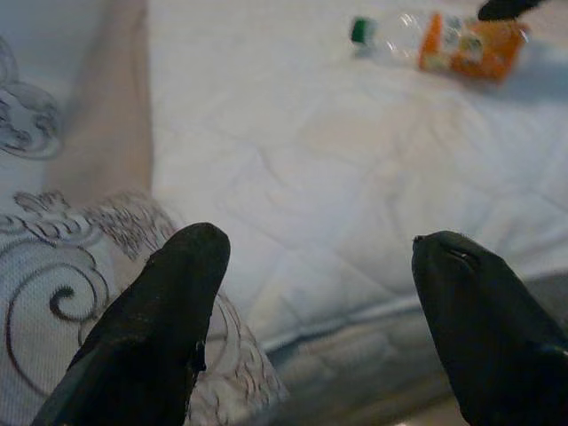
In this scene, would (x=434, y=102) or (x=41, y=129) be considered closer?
(x=41, y=129)

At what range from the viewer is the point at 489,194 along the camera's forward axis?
1.114 ft

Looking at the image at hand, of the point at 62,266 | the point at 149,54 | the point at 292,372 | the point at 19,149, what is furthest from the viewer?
the point at 149,54

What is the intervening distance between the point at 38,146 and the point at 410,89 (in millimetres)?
398

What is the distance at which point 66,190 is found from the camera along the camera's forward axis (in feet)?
1.10

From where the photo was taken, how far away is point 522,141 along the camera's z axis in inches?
14.10

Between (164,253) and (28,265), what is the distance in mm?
143

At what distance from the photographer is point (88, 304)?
0.630 feet

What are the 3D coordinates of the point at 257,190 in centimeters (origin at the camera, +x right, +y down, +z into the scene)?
(-3.0, -2.2, 37.8)

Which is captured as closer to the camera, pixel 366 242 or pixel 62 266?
pixel 62 266

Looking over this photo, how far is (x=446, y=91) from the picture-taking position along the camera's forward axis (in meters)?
0.41

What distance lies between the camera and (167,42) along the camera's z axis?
2.030ft

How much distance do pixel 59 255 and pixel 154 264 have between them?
153 mm

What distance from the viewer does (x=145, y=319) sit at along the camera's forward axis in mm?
62

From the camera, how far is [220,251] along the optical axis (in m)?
0.10

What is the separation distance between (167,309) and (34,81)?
410 mm

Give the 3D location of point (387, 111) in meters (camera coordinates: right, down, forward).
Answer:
(0.115, -0.115, 0.411)

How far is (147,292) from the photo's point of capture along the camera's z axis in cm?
6.8

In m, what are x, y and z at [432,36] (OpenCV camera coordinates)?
(0.162, -0.194, 0.398)

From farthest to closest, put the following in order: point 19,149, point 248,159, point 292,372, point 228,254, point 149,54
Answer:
point 149,54
point 248,159
point 292,372
point 19,149
point 228,254

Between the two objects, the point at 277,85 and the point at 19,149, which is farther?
the point at 277,85

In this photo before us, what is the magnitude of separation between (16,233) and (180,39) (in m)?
0.53

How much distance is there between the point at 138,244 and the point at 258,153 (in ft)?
0.65
